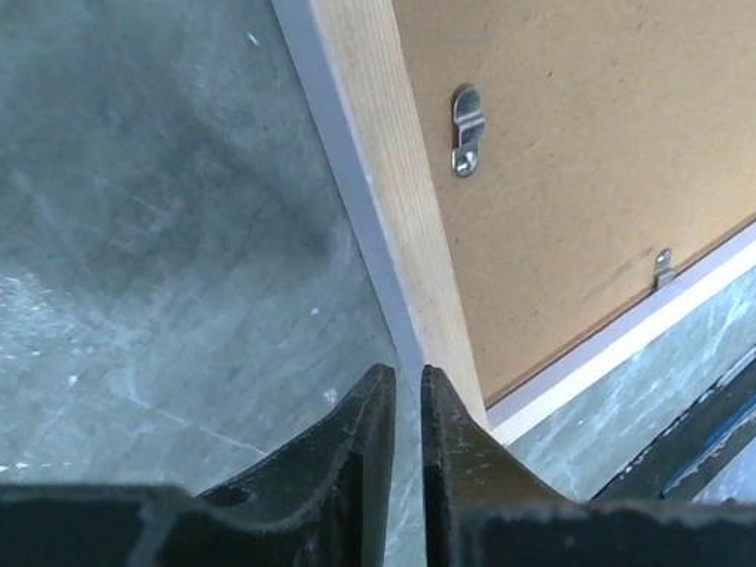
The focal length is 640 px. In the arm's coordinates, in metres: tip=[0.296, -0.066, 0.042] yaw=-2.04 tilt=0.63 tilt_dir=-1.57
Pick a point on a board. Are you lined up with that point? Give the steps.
Board: pixel (686, 66)
Going straight down, the gripper lands at: (338, 299)
Error right in the image: about 0.116 m
Error up in the image: about 0.047 m
Image right, in the arm's axes = (cos(yaw), sin(yaw)) = (cos(-2.04), sin(-2.04)) = (-0.452, -0.892)
Image up, in the arm's axes = (-sin(yaw), cos(yaw)) = (0.892, -0.452)
Move = error right * image right + error up * image up = 0.116 * (-0.452, -0.892) + 0.047 * (0.892, -0.452) = (-0.011, -0.125) m
Goal = tip + move = (0.296, -0.066) + (-0.011, -0.125) = (0.285, -0.191) m
Distance to move = sqrt((-0.011)^2 + (-0.125)^2) = 0.125 m
Lined up (within 0.02 m)? 0.125 >= 0.02, so no
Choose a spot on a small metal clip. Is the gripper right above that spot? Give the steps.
Small metal clip: pixel (468, 101)
Going straight down, the gripper lands at: (338, 299)
Error right in the image: about 0.034 m
Error up in the image: about 0.050 m
Image right, in the arm's axes = (cos(yaw), sin(yaw)) = (cos(-2.04), sin(-2.04)) = (-0.452, -0.892)
Image up, in the arm's axes = (-sin(yaw), cos(yaw)) = (0.892, -0.452)
Move = error right * image right + error up * image up = 0.034 * (-0.452, -0.892) + 0.050 * (0.892, -0.452) = (0.029, -0.053) m
Goal = tip + move = (0.296, -0.066) + (0.029, -0.053) = (0.325, -0.119) m
Distance to move = sqrt(0.029^2 + (-0.053)^2) = 0.060 m
Lined up (within 0.02 m)? 0.060 >= 0.02, so no
